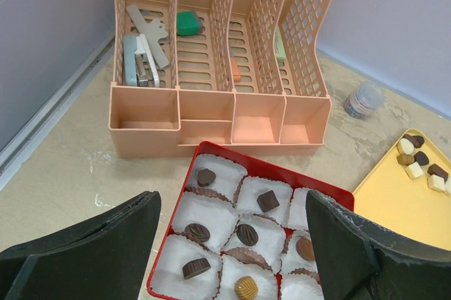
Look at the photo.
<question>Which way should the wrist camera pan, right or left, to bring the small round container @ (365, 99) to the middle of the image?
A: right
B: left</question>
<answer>A</answer>
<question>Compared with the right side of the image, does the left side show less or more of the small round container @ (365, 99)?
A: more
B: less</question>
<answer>B</answer>
